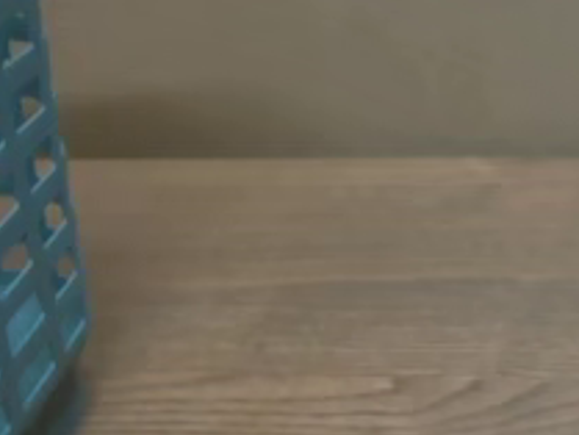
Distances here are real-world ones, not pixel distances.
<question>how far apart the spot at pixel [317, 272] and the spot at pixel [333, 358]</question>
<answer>8.6 cm</answer>
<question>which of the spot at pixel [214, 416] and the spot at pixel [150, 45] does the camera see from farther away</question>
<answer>the spot at pixel [150, 45]</answer>
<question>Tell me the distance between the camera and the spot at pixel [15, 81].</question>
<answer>33.5 cm</answer>
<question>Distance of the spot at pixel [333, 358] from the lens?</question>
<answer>42.9 cm</answer>
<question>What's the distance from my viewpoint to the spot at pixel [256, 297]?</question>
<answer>49.1 cm</answer>
